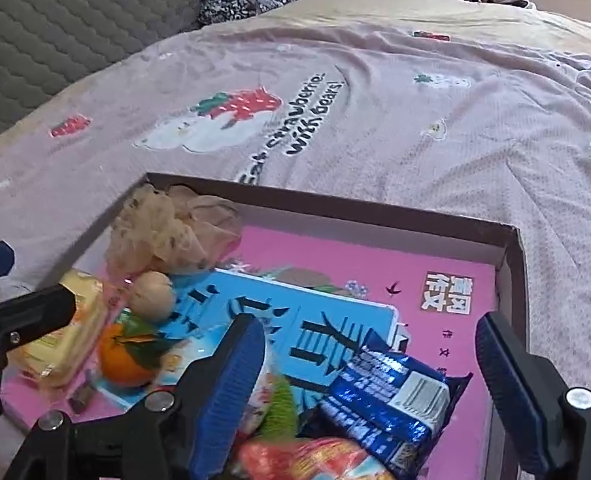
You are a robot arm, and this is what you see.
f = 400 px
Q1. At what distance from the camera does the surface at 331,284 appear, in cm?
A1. 25.4 cm

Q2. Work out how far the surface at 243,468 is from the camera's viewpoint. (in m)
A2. 0.145 m

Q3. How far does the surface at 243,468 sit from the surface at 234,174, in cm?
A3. 27.2 cm

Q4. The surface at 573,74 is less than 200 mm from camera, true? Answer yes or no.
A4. No

